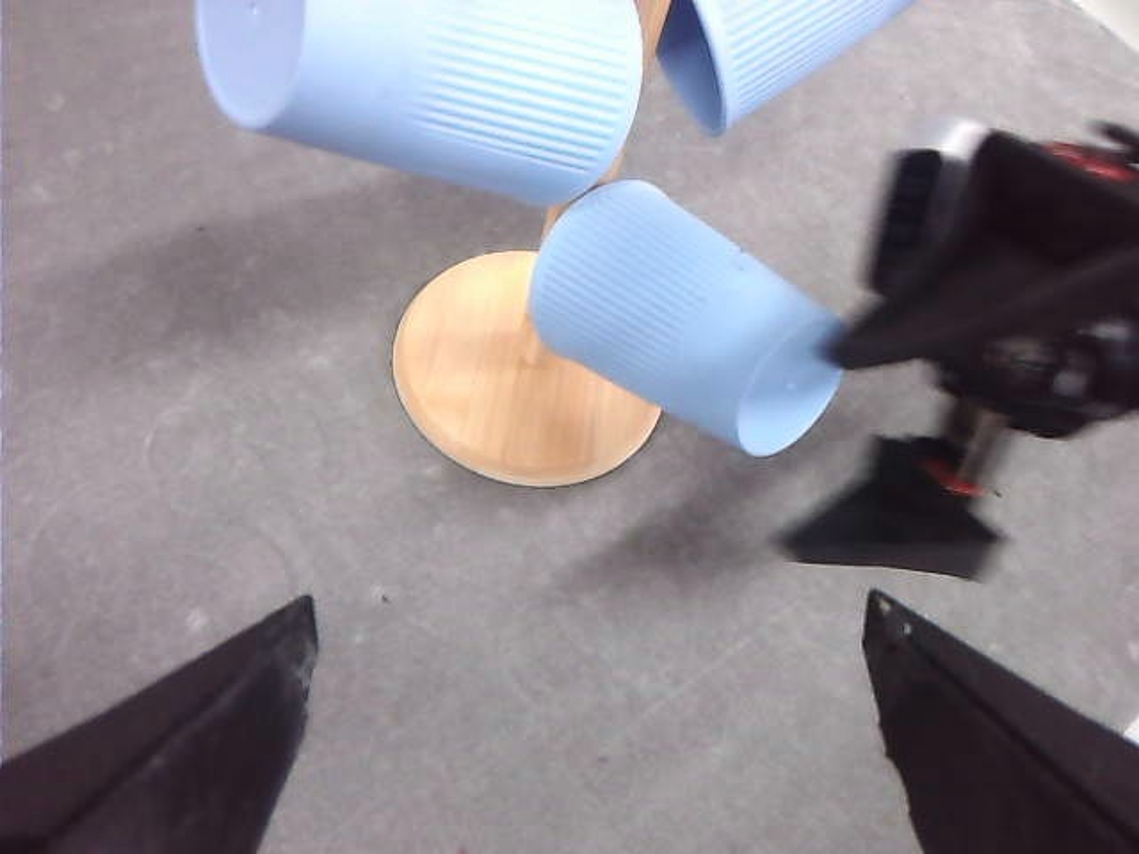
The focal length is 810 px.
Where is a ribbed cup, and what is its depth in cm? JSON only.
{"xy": [500, 96], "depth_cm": 23.1}
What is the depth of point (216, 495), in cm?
38.7
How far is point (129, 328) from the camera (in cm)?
42.2
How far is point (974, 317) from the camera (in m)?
0.226
